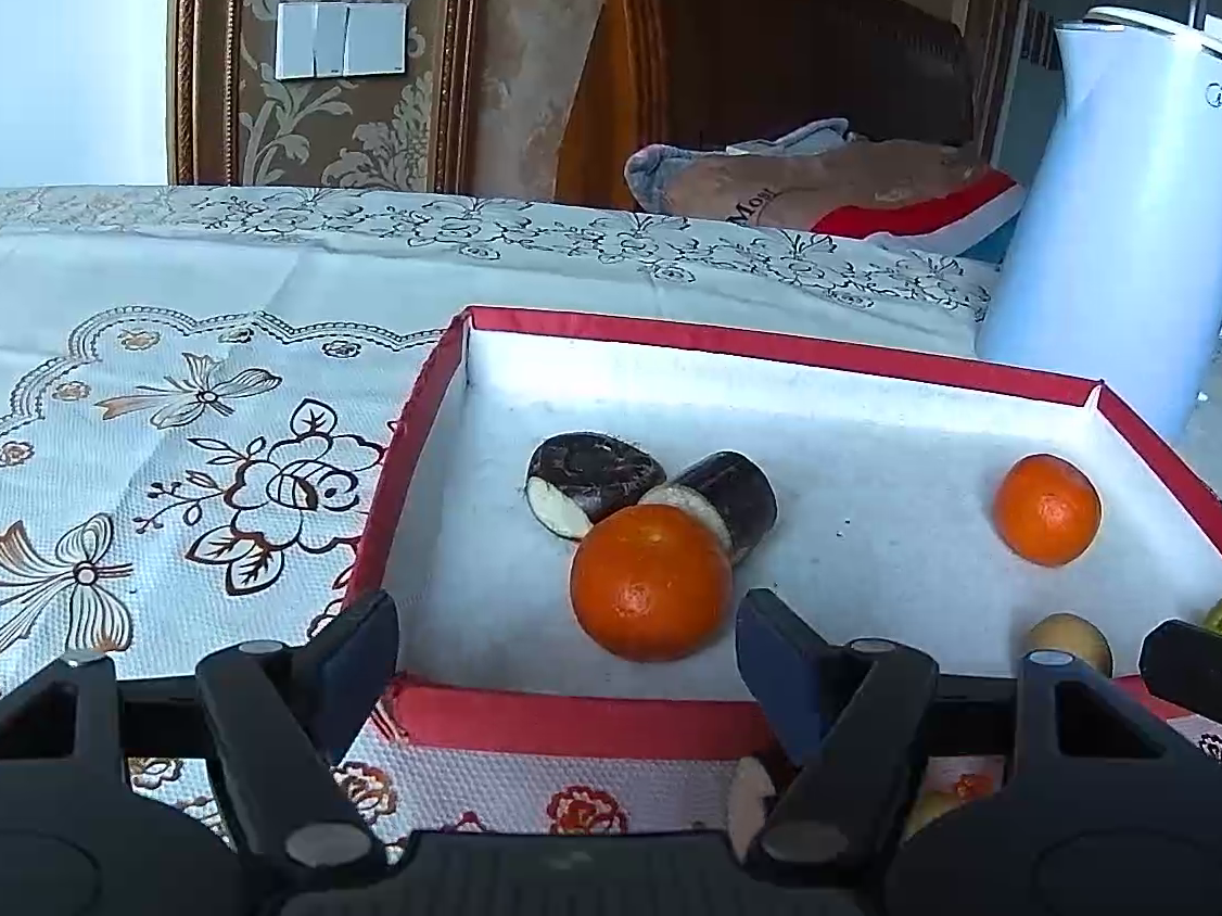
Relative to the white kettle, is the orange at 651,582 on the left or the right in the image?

left

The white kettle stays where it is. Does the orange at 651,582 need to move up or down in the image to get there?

up

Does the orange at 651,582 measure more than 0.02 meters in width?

yes

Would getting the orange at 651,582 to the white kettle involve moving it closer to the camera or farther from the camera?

farther

